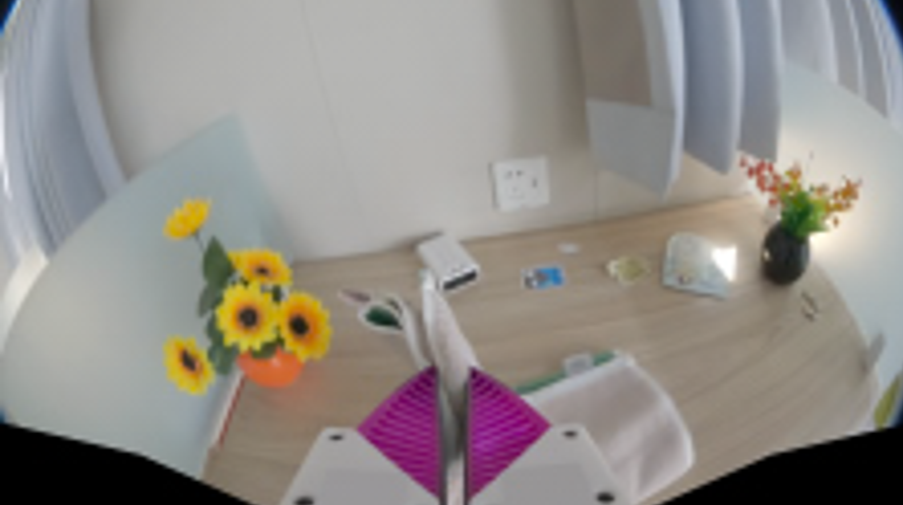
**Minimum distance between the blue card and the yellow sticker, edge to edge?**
approximately 0.072 metres

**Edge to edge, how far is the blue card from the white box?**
approximately 0.065 metres

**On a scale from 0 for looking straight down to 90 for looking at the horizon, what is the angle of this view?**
approximately 53 deg

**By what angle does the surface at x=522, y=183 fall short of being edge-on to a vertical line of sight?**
approximately 0 deg

